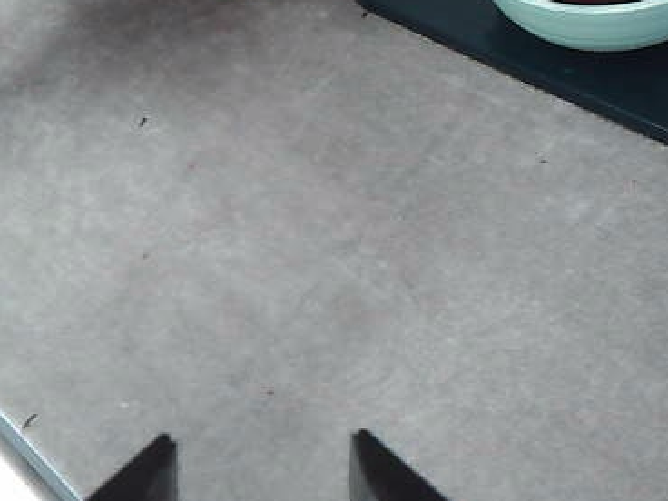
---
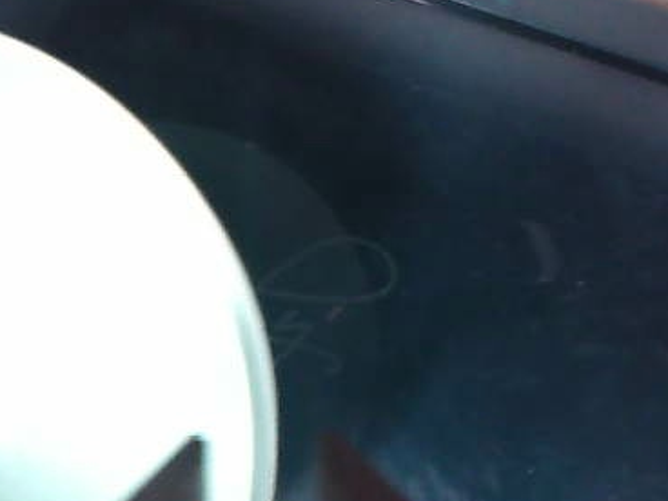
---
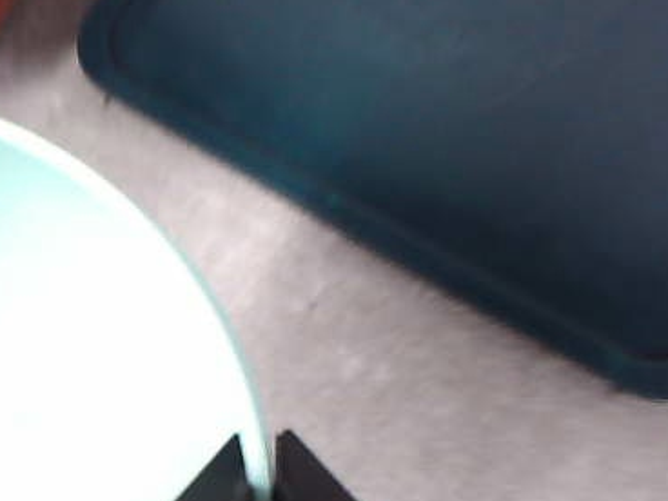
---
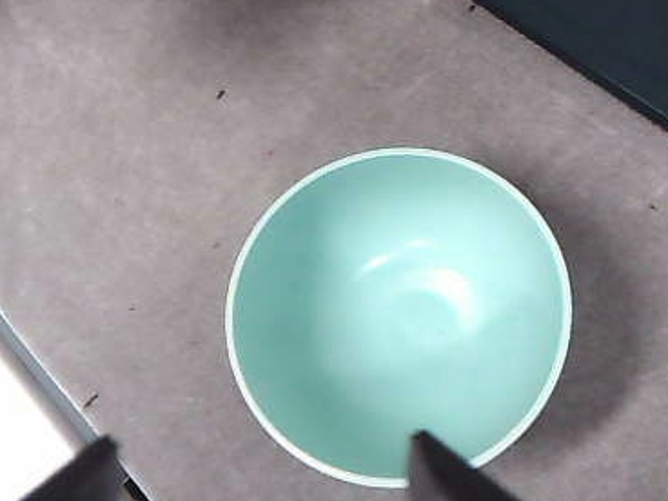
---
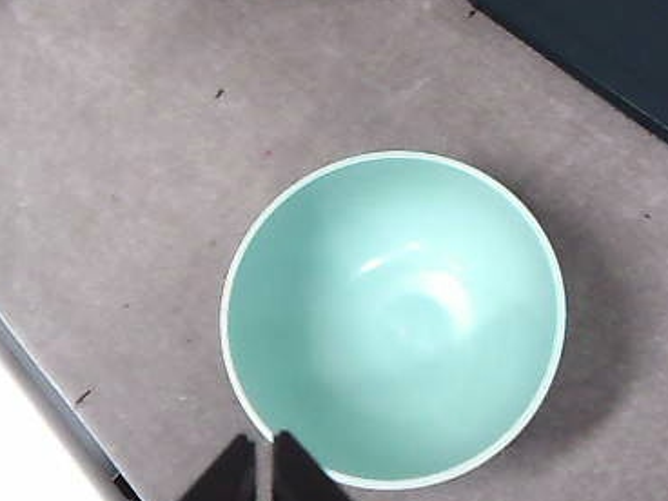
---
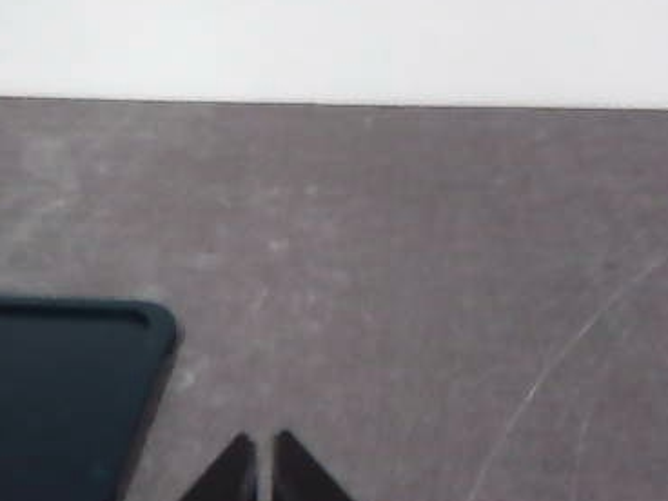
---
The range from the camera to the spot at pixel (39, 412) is 32.8 cm.
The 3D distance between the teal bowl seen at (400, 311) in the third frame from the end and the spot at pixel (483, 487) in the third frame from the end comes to 22.9 cm.
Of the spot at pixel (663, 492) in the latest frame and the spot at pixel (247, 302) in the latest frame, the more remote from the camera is the spot at pixel (247, 302) in the latest frame.
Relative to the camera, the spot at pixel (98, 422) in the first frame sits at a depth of 34.8 cm.
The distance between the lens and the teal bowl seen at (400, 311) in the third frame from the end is 33.2 cm.
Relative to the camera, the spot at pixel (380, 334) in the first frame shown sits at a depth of 32.6 cm.
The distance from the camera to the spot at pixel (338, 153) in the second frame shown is 15.6 cm.
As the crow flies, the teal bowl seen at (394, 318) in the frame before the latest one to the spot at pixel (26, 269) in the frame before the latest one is 18.5 cm.
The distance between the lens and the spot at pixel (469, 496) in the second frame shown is 15.4 cm.
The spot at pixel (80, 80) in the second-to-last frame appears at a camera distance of 41.8 cm.
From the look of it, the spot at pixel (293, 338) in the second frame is 15.8 cm from the camera.
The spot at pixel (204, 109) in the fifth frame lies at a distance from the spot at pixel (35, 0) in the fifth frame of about 13.2 cm.
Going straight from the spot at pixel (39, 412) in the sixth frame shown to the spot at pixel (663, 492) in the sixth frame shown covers 24.2 cm.
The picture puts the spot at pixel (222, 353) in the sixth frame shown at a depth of 37.8 cm.
